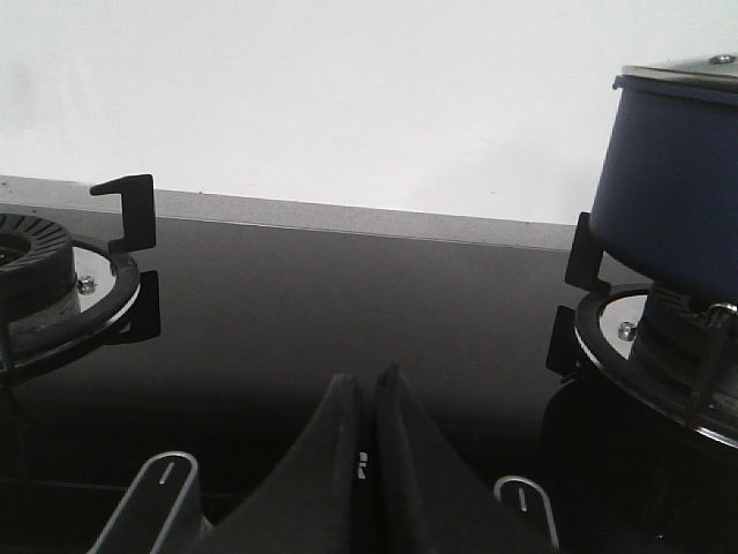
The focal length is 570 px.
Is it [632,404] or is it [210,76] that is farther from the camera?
[210,76]

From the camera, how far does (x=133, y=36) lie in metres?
0.499

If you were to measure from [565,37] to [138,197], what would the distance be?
1.248 ft

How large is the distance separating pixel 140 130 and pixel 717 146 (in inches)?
18.46

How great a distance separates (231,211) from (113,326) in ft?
0.684

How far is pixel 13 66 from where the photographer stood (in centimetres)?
50.8

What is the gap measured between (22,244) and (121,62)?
0.819 ft

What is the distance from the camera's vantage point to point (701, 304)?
0.276m

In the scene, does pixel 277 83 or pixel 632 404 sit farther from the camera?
pixel 277 83

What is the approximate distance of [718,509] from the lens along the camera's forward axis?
0.225 meters

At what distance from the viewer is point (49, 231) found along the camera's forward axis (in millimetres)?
333

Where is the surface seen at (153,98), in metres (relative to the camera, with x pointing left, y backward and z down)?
(0.195, -0.518, -0.140)

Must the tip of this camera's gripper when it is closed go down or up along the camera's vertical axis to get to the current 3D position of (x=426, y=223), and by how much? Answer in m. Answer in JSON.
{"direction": "up", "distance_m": 0.061}

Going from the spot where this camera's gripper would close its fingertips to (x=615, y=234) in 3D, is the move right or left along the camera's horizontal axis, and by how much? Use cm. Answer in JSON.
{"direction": "right", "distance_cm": 12.0}

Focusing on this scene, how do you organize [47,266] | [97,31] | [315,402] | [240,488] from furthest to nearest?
[97,31] → [47,266] → [315,402] → [240,488]

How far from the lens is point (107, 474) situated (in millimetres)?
217

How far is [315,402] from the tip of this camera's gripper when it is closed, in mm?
161

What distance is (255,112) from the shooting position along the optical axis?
20.56 inches

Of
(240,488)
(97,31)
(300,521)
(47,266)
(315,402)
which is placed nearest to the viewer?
(300,521)

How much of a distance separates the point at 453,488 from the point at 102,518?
17.2 centimetres

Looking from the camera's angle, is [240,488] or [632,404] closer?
[240,488]

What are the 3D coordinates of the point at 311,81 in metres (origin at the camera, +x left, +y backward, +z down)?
(0.052, -0.512, -0.155)

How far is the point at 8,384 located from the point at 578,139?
48.2 cm

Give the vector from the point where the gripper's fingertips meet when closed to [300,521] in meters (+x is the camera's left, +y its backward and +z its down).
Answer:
(0.008, 0.049, -0.002)

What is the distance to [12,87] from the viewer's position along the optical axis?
1.691 ft

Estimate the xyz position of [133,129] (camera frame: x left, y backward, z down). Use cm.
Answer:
(21.9, -52.9, -11.5)

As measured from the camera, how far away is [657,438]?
26.4 cm
